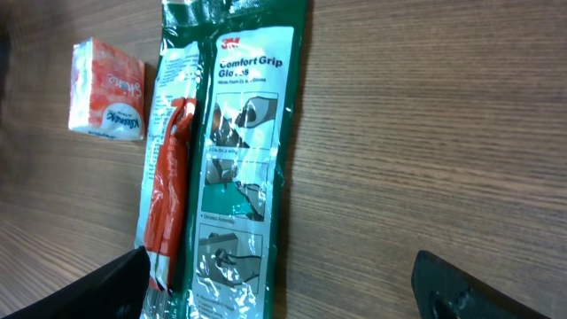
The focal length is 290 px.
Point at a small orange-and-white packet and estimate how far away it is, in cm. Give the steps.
Pixel: (107, 72)
Endpoints: (106, 137), (111, 46)
Size in the image = sqrt((111 - 106)^2 + (137 - 46)^2) = 91 px
Real size: about 7.6 cm
Depth = focal length * real size / size in the image = 290 * 7.6 / 91 = 24.2 cm
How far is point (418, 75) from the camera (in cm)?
16.7
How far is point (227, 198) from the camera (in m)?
0.198
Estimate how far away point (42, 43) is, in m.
0.359
